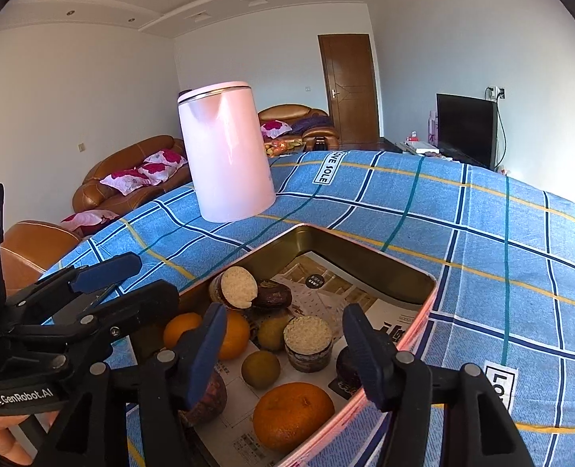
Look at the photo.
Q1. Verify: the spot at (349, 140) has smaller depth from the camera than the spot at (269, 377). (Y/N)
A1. N

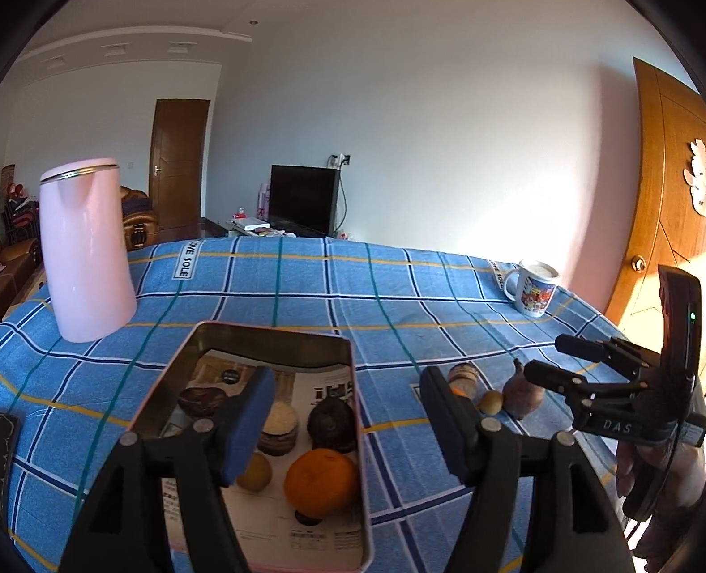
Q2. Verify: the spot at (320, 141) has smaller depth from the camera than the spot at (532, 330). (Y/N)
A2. N

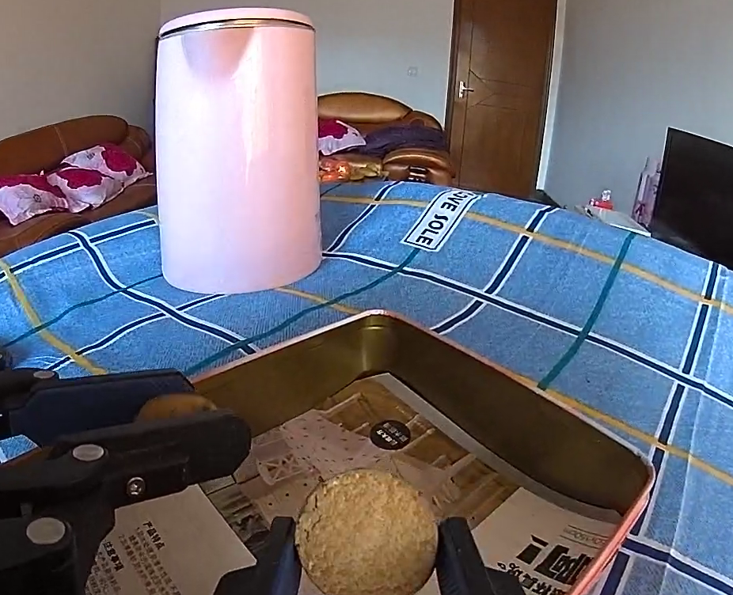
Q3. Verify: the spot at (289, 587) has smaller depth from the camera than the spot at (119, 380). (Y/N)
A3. Y

